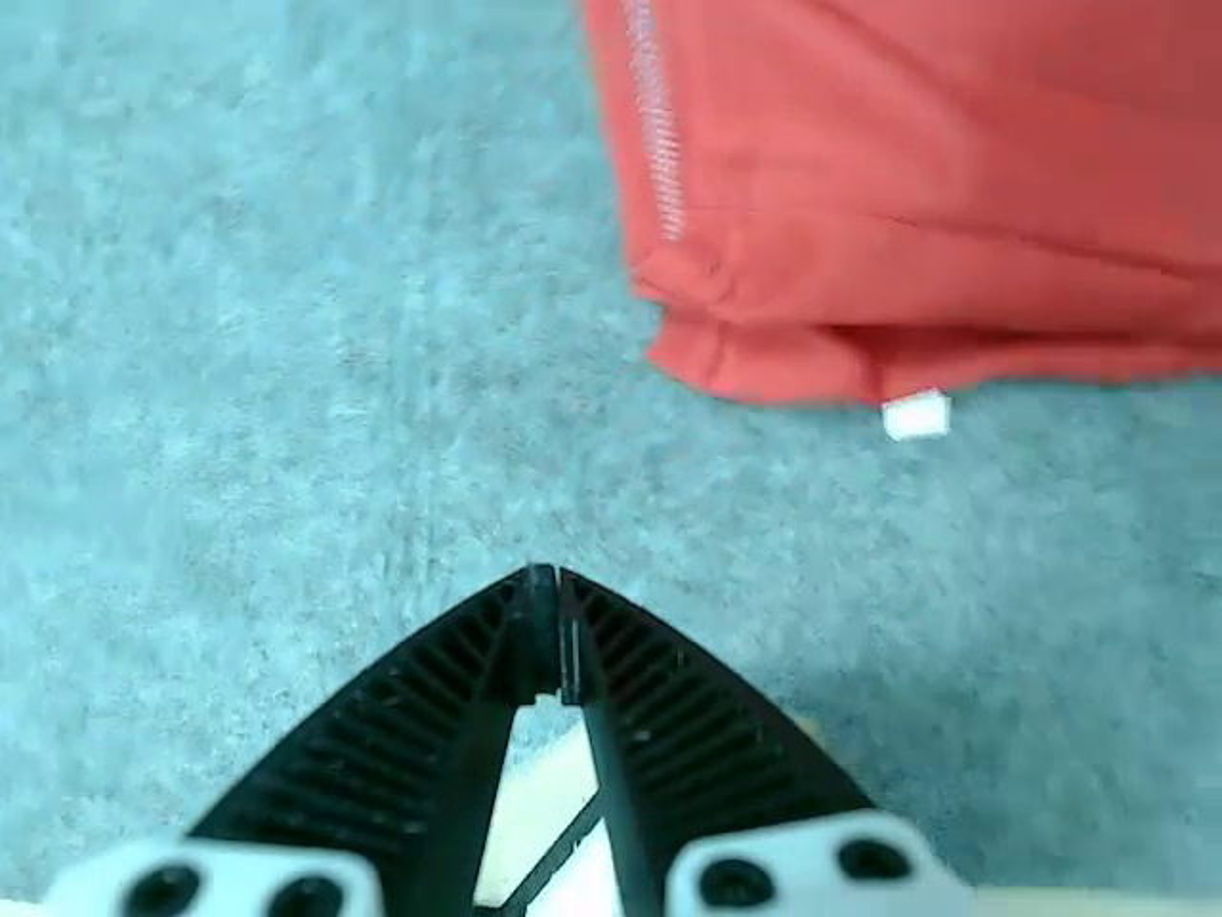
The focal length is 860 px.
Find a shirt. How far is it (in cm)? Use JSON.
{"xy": [917, 172], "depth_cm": 20.4}
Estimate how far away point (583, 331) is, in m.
0.236
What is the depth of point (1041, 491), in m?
0.236
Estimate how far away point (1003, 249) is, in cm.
20.6
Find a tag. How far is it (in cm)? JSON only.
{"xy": [917, 413], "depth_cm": 23.5}
